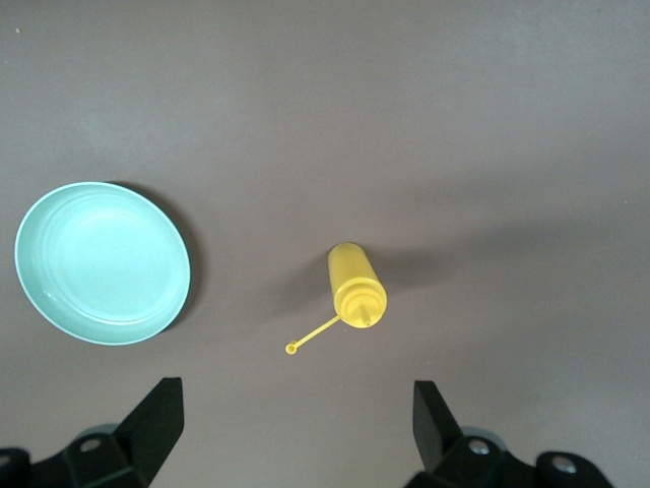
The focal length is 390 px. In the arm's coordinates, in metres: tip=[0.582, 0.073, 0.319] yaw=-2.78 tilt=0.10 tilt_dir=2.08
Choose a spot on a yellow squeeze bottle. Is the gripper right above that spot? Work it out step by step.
Yellow squeeze bottle: at (360, 297)
Spot straight below the gripper: (311, 237)
Error right in the picture ≈ 0.044 m
Error up in the picture ≈ -0.025 m
Picture right, in the arm's axes = (cos(yaw), sin(yaw)) = (cos(-2.78), sin(-2.78)) = (-0.935, -0.354)
Picture up, in the arm's axes = (-sin(yaw), cos(yaw)) = (0.354, -0.935)
Move = error right · picture right + error up · picture up = 0.044 · (-0.935, -0.354) + (-0.025) · (0.354, -0.935) = (-0.050, 0.008) m
New position = tip + move = (0.582, 0.073) + (-0.050, 0.008) = (0.532, 0.081) m
Distance to move = √((-0.050)² + 0.008²) = 0.051 m
Lined up (within 0.02 m)? 0.051 ≥ 0.02, so no
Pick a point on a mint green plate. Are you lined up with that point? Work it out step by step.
Mint green plate: at (103, 261)
Spot straight below the gripper: (311, 237)
Error right in the picture ≈ -0.254 m
Error up in the picture ≈ -0.026 m
Picture right, in the arm's axes = (cos(yaw), sin(yaw)) = (cos(-2.78), sin(-2.78)) = (-0.935, -0.354)
Picture up, in the arm's axes = (-sin(yaw), cos(yaw)) = (0.354, -0.935)
Move = error right · picture right + error up · picture up = -0.254 · (-0.935, -0.354) + (-0.026) · (0.354, -0.935) = (0.228, 0.114) m
New position = tip + move = (0.582, 0.073) + (0.228, 0.114) = (0.810, 0.187) m
Distance to move = √(0.228² + 0.114²) = 0.255 m
Lined up (within 0.02 m)? 0.255 ≥ 0.02, so no
